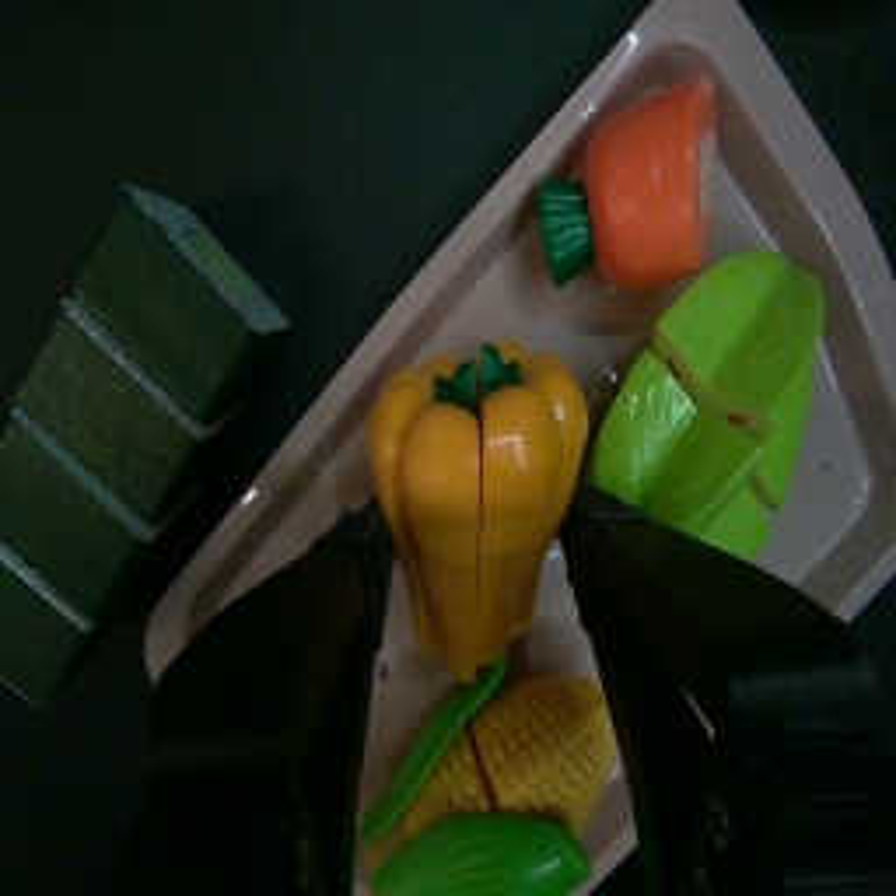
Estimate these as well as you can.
### Would the NumPy slice img[:, img.shape[1] // 2:] include the carrot?
Yes

### Is a right pan the correct fix for the pale tray at (750, 89) being off-centre?
Yes

